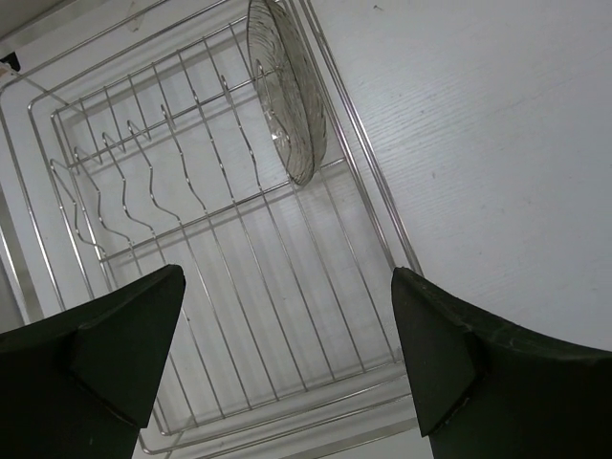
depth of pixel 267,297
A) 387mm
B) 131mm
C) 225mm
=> A
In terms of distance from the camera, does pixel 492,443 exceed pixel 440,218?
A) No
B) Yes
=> A
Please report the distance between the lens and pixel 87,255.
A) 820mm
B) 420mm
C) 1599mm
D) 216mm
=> B
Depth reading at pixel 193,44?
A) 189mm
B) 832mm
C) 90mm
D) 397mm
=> D
